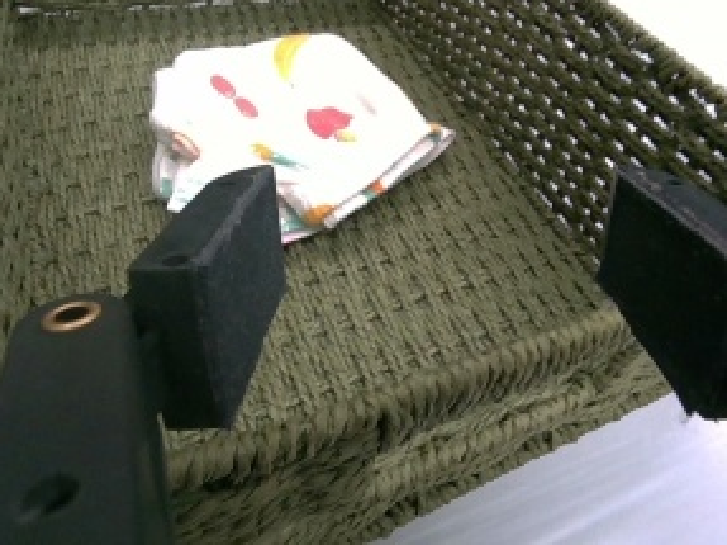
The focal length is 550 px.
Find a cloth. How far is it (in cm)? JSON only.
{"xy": [287, 102], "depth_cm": 31.7}
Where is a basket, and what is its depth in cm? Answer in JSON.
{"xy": [393, 346], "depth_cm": 24.0}
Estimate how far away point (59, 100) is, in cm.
31.0
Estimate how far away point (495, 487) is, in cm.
21.1
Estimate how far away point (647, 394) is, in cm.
24.0
